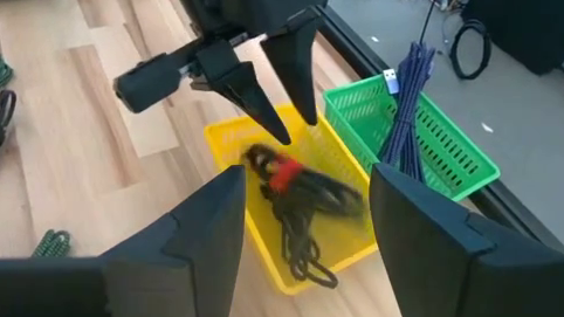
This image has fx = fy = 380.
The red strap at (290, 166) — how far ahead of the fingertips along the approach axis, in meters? 0.190m
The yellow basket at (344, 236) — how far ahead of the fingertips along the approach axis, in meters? 0.180m
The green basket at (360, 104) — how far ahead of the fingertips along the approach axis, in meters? 0.307m
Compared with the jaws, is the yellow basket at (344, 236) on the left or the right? Right
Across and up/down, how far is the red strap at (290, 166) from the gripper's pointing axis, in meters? 0.002m to the right / 0.099m down
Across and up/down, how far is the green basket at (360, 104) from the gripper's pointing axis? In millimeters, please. 85mm to the right / 84mm down
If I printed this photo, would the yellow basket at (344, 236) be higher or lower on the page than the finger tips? Lower
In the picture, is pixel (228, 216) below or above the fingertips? Below
